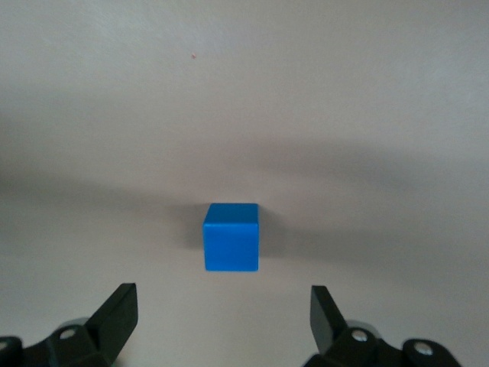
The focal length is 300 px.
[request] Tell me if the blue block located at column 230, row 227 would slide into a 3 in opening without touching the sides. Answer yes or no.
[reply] Yes.
